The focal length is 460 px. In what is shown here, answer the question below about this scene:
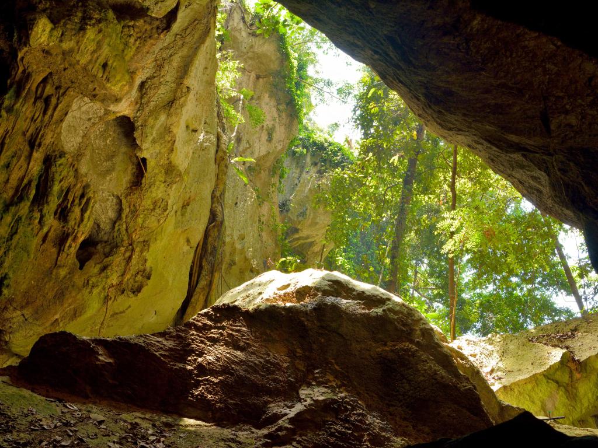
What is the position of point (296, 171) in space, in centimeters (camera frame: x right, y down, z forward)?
(-9, -245, 2144)

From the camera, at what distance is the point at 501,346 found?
340 inches

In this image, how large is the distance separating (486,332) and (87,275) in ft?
67.7

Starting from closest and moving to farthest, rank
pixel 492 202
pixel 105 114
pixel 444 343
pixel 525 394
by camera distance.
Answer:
1. pixel 444 343
2. pixel 105 114
3. pixel 525 394
4. pixel 492 202

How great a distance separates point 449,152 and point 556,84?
8.39m

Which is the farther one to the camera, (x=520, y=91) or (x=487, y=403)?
(x=487, y=403)

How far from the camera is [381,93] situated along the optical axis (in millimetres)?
12086

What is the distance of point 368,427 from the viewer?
3885 mm

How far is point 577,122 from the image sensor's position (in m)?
4.20

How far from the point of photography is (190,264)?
9.78m

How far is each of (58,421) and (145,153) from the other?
508 cm

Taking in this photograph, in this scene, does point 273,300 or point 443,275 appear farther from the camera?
point 443,275

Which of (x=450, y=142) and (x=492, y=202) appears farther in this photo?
(x=492, y=202)

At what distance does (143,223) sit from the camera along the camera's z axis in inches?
311

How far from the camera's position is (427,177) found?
12.8 meters

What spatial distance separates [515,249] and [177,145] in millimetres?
7794

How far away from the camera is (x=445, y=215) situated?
10797mm

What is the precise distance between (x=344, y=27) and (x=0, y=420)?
4.51 metres

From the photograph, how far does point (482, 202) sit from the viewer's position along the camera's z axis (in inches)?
415

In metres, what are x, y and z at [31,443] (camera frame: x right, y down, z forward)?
(-1.46, 1.20, 2.53)

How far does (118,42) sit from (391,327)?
451cm

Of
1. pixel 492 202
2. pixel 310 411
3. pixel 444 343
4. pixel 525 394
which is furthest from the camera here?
pixel 492 202

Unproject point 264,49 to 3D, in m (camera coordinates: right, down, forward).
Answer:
(-1.23, -6.16, 16.36)
